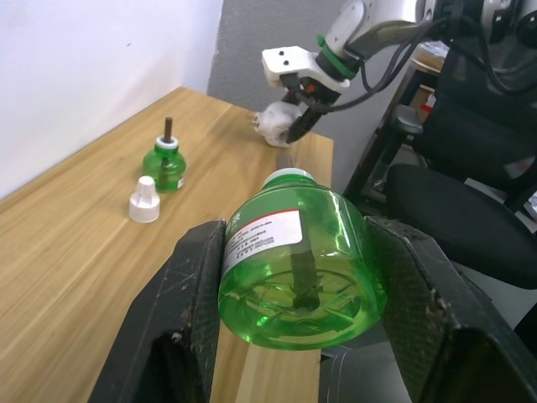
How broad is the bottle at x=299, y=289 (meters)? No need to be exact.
0.04 meters.
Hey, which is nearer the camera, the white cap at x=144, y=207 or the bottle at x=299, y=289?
The bottle.
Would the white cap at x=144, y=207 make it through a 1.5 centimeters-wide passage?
Nope.
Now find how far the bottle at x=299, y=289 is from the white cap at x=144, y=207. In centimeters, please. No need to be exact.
25 centimeters.
